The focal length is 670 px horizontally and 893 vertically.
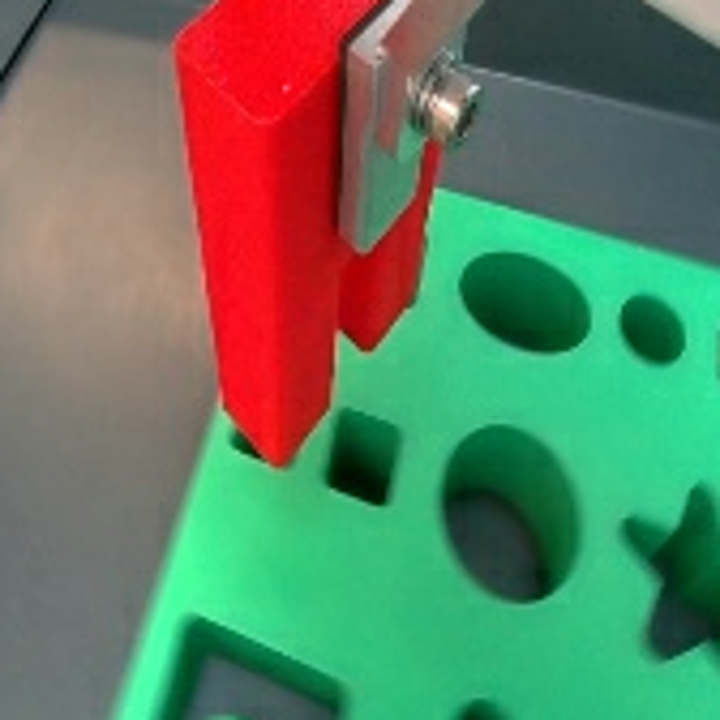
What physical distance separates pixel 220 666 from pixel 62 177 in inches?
9.23

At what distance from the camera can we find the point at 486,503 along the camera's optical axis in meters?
0.315

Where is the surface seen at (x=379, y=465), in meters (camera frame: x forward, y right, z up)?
(0.299, 0.008, -0.034)

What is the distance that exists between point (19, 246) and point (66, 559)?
5.71 inches

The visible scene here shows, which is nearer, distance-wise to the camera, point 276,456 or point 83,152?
point 276,456

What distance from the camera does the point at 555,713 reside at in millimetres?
238

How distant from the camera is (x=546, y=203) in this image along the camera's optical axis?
38.5 centimetres

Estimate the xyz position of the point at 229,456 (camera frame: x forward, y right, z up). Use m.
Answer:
(0.266, -0.052, -0.029)

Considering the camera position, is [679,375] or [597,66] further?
[597,66]

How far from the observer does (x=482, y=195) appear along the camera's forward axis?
1.264 feet

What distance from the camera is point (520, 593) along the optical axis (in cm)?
30.1

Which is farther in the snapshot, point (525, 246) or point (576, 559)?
point (525, 246)

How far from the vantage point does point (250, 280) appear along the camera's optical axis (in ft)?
0.458

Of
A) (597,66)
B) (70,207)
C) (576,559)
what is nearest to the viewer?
(576,559)

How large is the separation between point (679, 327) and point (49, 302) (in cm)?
30.7

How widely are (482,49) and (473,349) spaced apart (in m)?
0.194

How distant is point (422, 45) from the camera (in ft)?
0.353

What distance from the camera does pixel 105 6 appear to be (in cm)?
43.8

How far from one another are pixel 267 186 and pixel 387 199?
0.097ft

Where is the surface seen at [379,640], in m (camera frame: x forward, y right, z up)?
(0.243, 0.006, -0.074)

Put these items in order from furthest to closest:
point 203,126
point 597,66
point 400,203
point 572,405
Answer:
point 597,66 > point 572,405 > point 400,203 > point 203,126

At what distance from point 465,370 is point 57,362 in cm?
20.5

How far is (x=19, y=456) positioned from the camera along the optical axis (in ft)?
1.023
